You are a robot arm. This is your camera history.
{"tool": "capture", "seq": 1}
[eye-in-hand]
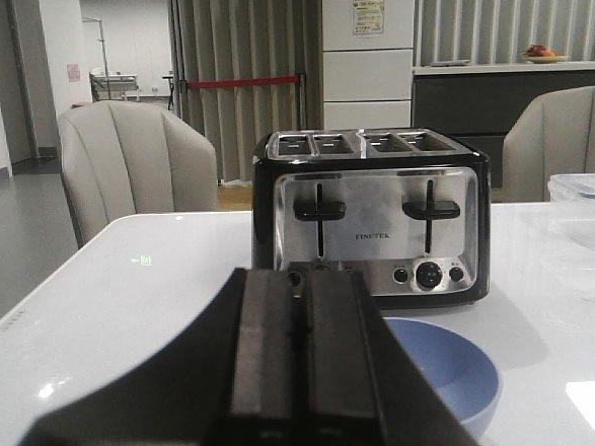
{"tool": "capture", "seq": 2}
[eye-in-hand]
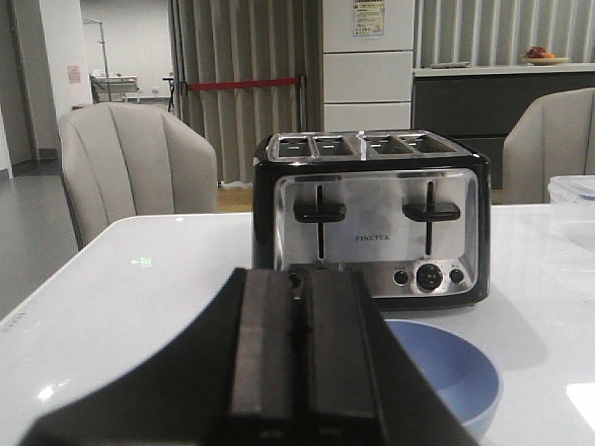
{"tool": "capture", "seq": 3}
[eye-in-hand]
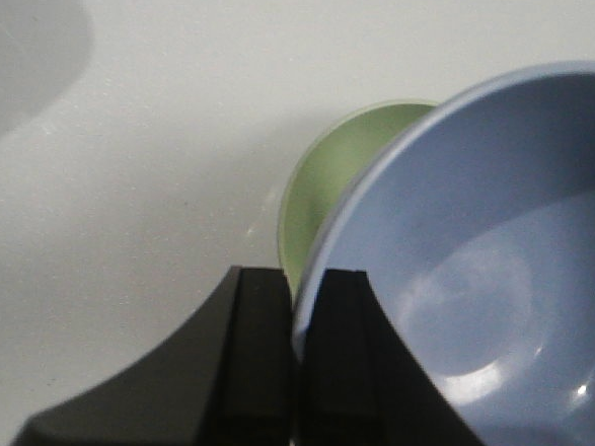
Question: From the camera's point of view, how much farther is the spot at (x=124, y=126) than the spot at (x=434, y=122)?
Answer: 14.8 centimeters

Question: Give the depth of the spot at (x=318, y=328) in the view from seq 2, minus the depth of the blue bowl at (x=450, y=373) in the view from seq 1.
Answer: -31.5 centimeters

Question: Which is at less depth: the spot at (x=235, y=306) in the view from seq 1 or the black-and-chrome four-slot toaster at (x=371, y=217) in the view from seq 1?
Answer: the spot at (x=235, y=306) in the view from seq 1

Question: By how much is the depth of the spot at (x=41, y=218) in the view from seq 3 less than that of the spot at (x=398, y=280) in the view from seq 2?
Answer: 26.7 centimeters

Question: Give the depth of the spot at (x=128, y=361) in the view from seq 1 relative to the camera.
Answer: 48.5 centimeters

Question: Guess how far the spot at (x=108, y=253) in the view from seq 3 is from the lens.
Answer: 27.2 centimeters

